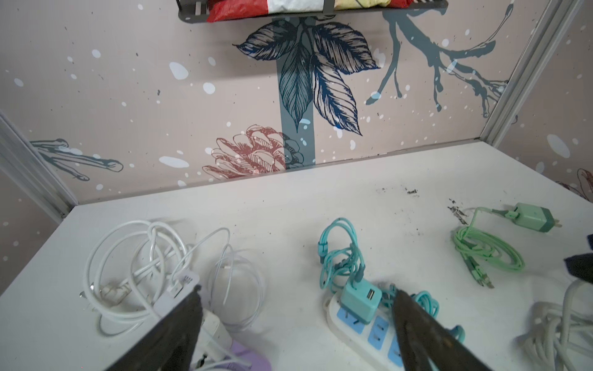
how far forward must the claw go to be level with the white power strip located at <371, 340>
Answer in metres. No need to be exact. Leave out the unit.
0.08
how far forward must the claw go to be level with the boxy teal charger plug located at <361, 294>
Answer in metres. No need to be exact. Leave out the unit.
0.10
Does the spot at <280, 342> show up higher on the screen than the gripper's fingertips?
No
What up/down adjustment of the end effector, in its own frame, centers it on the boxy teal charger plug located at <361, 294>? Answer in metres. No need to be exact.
0.13 down
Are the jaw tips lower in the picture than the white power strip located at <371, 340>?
No
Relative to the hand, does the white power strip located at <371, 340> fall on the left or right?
right
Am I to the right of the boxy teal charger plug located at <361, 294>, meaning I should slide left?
No
